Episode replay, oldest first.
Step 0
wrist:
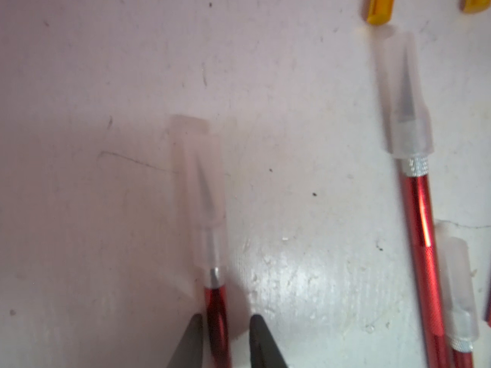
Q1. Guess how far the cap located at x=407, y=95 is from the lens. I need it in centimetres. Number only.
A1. 10.2

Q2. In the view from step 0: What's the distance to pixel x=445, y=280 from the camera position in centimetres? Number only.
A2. 11.6

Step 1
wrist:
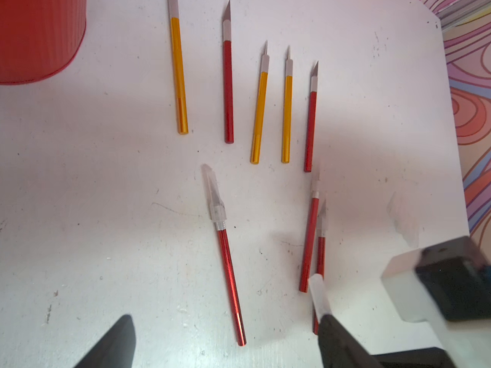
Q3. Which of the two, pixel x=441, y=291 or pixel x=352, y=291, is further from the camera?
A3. pixel x=352, y=291

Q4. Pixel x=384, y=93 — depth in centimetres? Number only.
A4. 42.9

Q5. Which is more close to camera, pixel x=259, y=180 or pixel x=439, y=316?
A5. pixel x=439, y=316

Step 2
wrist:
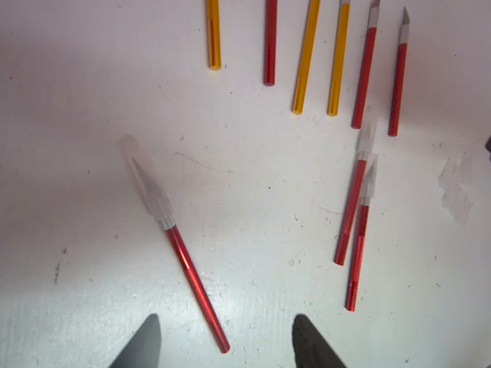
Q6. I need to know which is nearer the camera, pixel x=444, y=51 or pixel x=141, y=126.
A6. pixel x=141, y=126

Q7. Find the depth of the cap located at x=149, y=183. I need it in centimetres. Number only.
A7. 15.0

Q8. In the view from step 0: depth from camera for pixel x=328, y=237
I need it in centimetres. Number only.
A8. 10.3

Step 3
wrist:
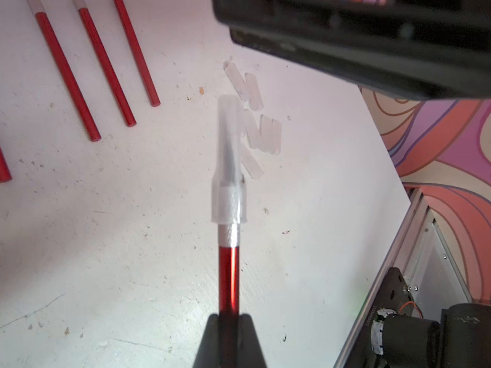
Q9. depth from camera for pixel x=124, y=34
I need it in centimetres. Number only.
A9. 21.9

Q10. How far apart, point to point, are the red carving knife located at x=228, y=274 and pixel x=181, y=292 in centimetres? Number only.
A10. 13.5

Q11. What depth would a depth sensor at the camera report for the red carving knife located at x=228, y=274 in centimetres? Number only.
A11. 9.2

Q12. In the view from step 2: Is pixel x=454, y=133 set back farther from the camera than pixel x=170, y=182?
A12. yes

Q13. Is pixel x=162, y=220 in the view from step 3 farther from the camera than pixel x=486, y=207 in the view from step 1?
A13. no

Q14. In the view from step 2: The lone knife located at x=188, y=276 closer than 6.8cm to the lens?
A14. no

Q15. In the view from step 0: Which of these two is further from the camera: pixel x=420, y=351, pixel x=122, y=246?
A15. pixel x=420, y=351

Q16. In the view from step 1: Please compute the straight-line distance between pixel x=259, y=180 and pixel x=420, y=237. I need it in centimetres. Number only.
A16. 33.7

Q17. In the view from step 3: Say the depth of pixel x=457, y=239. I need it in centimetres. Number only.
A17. 54.5

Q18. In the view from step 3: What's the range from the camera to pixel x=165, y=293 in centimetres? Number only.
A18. 19.8

